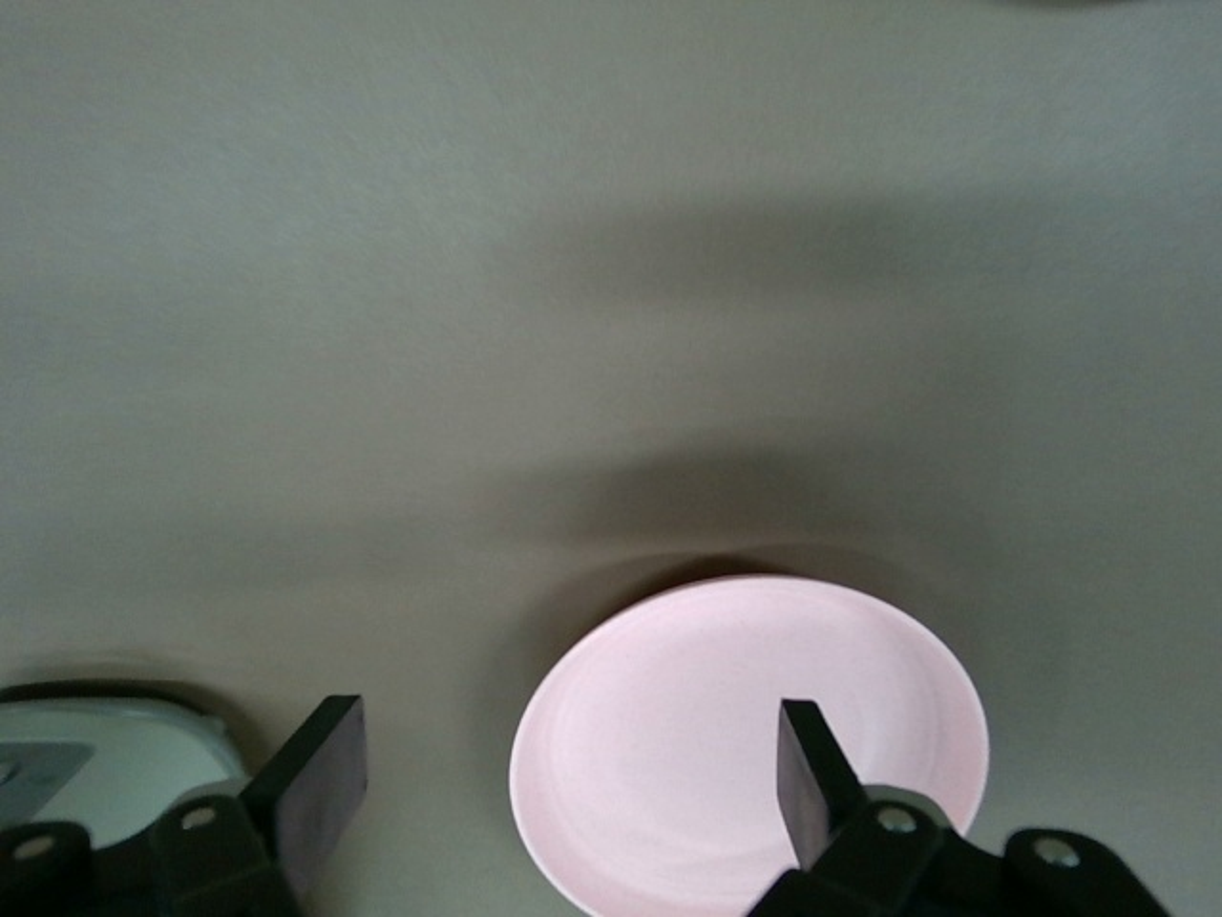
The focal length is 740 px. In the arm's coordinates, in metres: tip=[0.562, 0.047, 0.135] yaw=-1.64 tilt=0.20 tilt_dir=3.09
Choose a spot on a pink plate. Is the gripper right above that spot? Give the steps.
Pink plate: pixel (745, 746)
Spot straight below the gripper: (589, 526)
Offset right in the image: about 0.067 m
Offset up in the image: about -0.107 m
Image right, in the arm's axes = (cos(yaw), sin(yaw)) = (cos(-1.64), sin(-1.64)) = (-0.069, -0.998)
Image up, in the arm's axes = (-sin(yaw), cos(yaw)) = (0.998, -0.069)
Move = offset right * image right + offset up * image up = 0.067 * (-0.069, -0.998) + (-0.107) * (0.998, -0.069) = (-0.111, -0.059) m
Goal = tip + move = (0.562, 0.047) + (-0.111, -0.059) = (0.451, -0.012) m
Distance to move = sqrt((-0.111)^2 + (-0.059)^2) = 0.126 m
Lined up (within 0.02 m)? 0.126 >= 0.02, so no
